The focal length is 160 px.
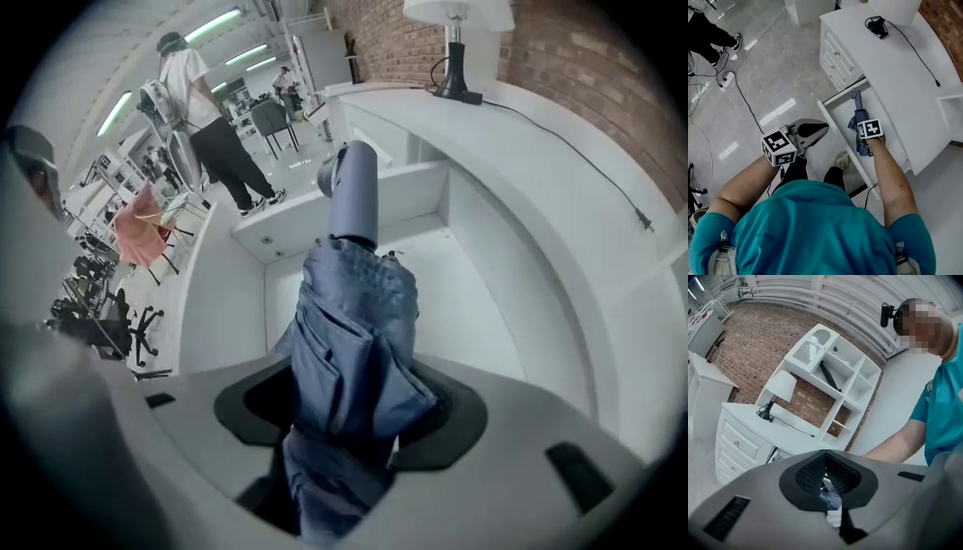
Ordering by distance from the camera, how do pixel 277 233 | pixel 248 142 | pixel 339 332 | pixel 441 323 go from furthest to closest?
pixel 248 142 → pixel 277 233 → pixel 441 323 → pixel 339 332

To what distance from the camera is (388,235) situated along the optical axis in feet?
0.727

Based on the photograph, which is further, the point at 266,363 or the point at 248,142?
the point at 248,142

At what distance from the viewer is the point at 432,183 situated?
0.586ft

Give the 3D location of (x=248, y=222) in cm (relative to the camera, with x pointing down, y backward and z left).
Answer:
(-6.3, -17.6, 12.0)

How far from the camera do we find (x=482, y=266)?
161mm

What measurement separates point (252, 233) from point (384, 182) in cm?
17.2

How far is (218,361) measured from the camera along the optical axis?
113mm

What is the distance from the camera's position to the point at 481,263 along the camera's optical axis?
6.37 inches

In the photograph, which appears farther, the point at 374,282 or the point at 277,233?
the point at 277,233

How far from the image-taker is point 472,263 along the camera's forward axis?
178 mm

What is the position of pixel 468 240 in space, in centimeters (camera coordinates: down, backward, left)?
(-4.2, -17.5, -15.1)

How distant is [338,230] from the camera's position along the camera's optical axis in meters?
0.107

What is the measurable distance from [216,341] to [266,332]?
0.261ft

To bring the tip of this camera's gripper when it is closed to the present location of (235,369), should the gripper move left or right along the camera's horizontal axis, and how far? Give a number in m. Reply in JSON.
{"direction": "left", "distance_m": 0.048}

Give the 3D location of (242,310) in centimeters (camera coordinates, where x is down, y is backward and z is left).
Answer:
(4.3, -17.0, 12.2)

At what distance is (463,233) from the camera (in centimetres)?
17.9

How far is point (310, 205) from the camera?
17.7 cm

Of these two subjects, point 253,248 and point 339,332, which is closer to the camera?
point 339,332

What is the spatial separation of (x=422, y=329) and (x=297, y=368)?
140 millimetres

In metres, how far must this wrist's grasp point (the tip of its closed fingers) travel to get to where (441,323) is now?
0.122

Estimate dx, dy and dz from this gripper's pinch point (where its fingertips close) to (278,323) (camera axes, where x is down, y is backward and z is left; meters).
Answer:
(0.011, -0.092, 0.082)

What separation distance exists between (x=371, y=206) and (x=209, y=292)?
16.2 cm

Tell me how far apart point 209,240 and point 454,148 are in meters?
0.247

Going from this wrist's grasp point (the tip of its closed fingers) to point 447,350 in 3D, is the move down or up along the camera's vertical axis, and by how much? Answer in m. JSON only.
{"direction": "down", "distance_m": 0.027}

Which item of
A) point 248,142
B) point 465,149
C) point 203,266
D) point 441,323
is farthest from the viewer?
point 248,142

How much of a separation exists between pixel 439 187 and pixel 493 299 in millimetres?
159
